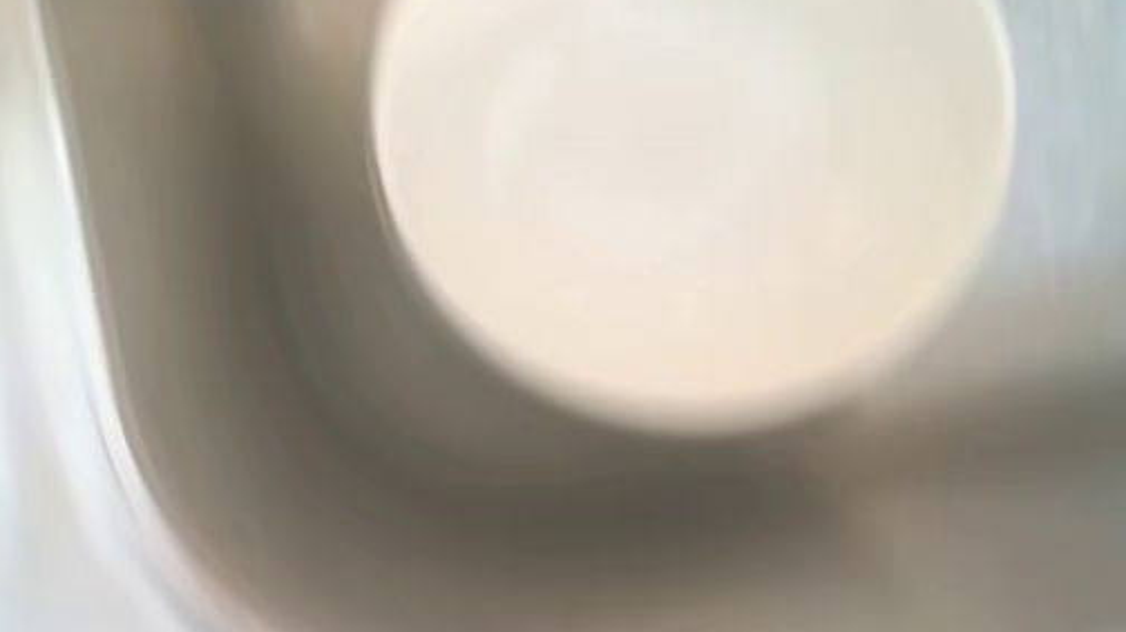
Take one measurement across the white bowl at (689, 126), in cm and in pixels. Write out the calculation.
True size ~ 15.7 cm
Edges: (374, 120), (1013, 120)
Size in the image = 1013 - 374 = 639 px
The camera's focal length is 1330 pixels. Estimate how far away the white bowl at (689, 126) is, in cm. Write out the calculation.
Depth = focal length * true size / size in the image = 1330 * 15.7 / 639 = 32.7 cm
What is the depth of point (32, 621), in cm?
22.6
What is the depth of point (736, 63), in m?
0.34
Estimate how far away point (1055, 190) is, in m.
0.45
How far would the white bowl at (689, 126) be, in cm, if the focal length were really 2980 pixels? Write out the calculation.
Depth = focal length * true size / size in the image = 2980 * 15.7 / 639 = 73.2 cm
